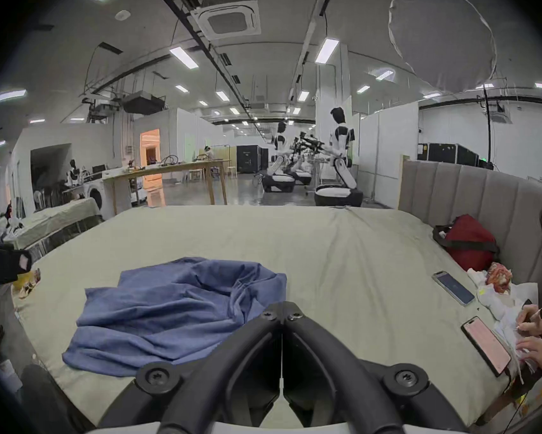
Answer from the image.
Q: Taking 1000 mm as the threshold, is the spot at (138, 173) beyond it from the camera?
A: yes
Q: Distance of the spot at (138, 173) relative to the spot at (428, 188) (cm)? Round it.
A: The distance is about 280 cm.
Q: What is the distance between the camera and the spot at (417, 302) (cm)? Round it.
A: That's 36 cm.
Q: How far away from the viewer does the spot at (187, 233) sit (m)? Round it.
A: Roughly 0.87 m from the viewpoint.
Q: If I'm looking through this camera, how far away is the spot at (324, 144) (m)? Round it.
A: The camera is 2.25 m from the spot at (324, 144).
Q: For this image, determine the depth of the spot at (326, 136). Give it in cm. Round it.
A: It's roughly 534 cm from the lens.
